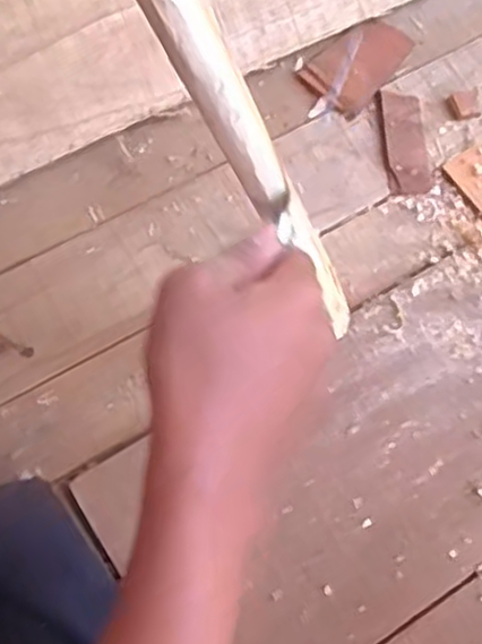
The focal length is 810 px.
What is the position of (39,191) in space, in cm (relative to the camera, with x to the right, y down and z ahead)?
(-15.2, -9.9, 61.1)

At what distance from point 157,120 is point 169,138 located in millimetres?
16

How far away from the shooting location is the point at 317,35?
660mm

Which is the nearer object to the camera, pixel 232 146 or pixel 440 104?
pixel 232 146

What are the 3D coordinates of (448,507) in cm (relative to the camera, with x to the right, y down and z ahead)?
(14.5, 12.9, 57.1)

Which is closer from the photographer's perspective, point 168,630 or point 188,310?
point 168,630

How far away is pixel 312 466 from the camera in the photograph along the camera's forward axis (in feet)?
1.870

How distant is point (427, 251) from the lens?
0.631 metres

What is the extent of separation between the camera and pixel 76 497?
0.539m

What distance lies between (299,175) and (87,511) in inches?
11.78

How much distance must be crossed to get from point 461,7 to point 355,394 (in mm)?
370

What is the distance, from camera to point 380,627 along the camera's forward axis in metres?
0.546

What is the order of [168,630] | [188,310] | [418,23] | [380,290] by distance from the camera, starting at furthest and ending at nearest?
[418,23] > [380,290] > [188,310] > [168,630]

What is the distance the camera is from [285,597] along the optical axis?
0.542 m

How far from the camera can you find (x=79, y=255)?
599 millimetres

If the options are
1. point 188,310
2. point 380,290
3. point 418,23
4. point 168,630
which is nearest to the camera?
point 168,630

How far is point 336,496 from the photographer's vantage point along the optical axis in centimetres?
56.7

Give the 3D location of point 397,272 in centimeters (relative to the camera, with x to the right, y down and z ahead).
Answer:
(12.2, -3.9, 62.5)

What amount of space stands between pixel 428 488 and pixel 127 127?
0.347 meters

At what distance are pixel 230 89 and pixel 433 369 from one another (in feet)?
1.102

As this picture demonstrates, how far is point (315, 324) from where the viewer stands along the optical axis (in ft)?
1.210

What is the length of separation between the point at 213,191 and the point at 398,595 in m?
0.319
